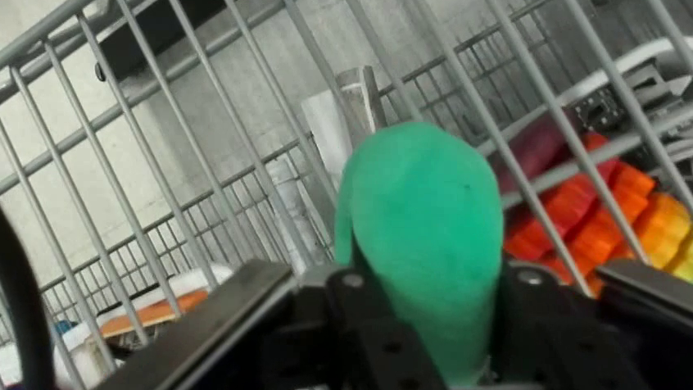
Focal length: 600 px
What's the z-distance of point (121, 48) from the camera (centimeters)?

Close to 92.1 cm.

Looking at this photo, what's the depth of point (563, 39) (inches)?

Depth: 29.9 in.

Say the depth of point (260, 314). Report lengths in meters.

About 0.115 m from the camera.

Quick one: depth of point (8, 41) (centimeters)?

Looks like 108.7 cm.

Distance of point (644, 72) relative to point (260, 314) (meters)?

0.610 m

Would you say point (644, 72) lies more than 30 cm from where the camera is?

Yes.

